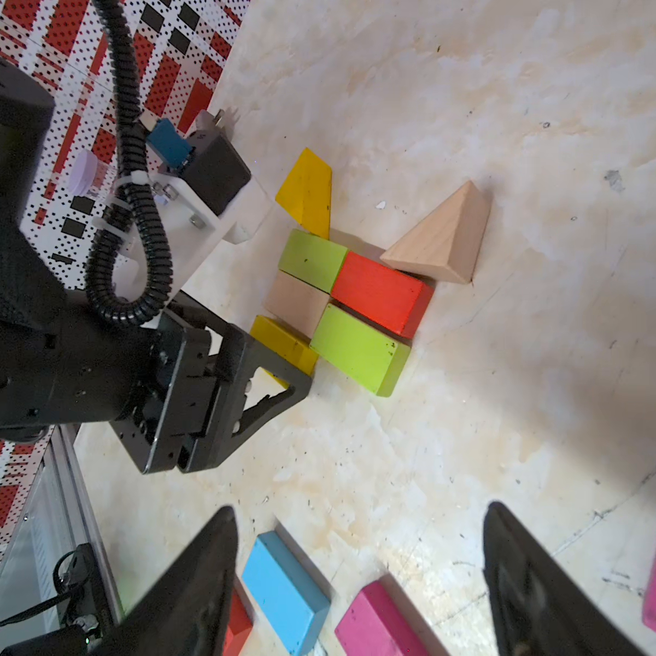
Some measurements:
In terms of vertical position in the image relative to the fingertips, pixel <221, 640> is further down.
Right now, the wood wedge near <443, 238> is 127mm from the gripper tips.
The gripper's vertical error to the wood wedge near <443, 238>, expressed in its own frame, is 43mm up.
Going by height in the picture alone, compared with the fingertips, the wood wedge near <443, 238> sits higher.
